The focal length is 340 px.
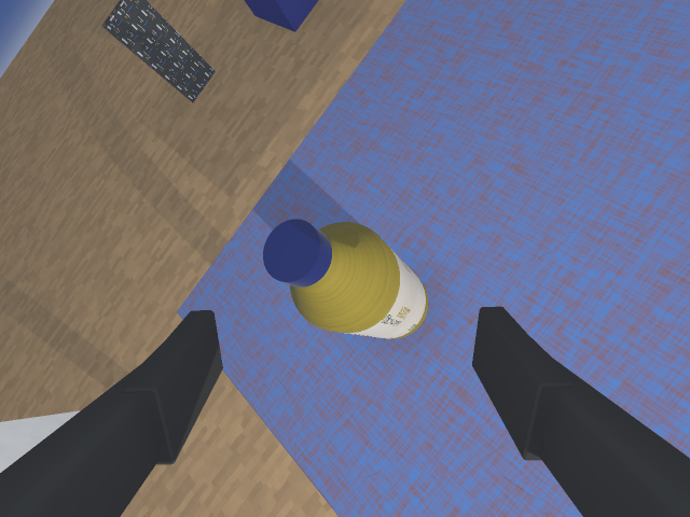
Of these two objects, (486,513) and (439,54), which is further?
(439,54)

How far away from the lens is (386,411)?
0.30 metres

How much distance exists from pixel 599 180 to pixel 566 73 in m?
0.11

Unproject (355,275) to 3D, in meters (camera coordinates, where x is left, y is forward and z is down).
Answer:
(-0.005, 0.177, 0.009)

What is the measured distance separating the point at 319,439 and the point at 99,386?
1.94 m

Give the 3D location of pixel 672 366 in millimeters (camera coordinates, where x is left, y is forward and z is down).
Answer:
(-224, 236, 74)

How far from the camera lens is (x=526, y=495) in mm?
249

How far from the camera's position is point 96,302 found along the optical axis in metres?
1.91

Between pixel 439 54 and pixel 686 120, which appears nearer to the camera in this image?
pixel 686 120

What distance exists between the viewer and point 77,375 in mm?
1828

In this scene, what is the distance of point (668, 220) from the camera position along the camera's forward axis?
0.844ft

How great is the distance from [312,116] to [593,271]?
1.59m

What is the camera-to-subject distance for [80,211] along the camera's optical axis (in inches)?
86.01

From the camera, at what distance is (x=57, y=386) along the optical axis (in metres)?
1.86

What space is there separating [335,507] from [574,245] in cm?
29.6

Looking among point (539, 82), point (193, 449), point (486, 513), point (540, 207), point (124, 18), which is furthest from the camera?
point (124, 18)

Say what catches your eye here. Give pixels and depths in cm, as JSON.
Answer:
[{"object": "bottle", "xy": [346, 279], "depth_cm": 17.5}]

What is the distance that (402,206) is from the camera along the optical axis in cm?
34.0
